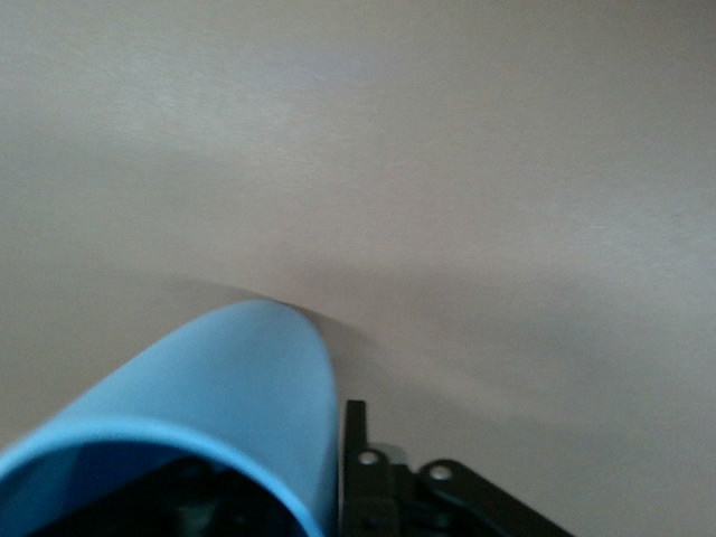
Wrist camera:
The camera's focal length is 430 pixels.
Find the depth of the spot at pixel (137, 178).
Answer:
roughly 18 centimeters
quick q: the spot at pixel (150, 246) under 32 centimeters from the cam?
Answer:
yes
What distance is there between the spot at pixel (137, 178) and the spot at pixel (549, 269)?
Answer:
roughly 18 centimeters
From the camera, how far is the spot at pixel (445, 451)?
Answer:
roughly 19 centimeters
